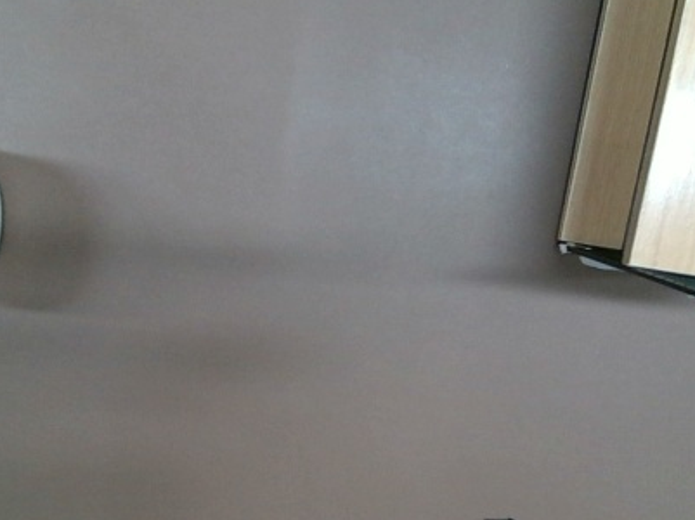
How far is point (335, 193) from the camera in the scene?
23.61 inches

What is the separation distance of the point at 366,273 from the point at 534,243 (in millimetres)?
154

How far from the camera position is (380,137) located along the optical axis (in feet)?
1.949

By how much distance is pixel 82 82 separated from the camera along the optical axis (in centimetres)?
58.6

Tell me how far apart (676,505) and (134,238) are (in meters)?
0.573

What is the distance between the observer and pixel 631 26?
22.09 inches

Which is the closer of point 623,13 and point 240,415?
point 623,13

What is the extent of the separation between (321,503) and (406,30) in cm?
44.3

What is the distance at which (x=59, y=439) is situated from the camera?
0.627m

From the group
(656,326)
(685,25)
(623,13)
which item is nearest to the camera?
(685,25)

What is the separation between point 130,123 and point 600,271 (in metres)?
0.442

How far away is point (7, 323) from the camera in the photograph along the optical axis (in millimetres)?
613

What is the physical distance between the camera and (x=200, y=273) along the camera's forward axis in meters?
0.608

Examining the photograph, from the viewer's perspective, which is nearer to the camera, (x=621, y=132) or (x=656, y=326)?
(x=621, y=132)

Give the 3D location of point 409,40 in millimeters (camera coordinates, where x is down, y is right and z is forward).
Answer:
(-189, 53, 584)

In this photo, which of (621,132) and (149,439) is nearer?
(621,132)

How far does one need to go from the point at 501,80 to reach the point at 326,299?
0.808ft

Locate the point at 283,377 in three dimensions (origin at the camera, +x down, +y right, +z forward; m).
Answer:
(0.110, -0.060, 0.621)

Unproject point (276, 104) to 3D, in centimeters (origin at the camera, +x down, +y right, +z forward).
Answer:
(-13.6, -6.3, 59.0)

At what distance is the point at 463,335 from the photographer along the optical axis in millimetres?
616

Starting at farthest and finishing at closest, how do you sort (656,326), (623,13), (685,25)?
(656,326), (623,13), (685,25)

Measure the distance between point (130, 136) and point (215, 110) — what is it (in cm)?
8.0

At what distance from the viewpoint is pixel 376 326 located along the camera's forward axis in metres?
0.615
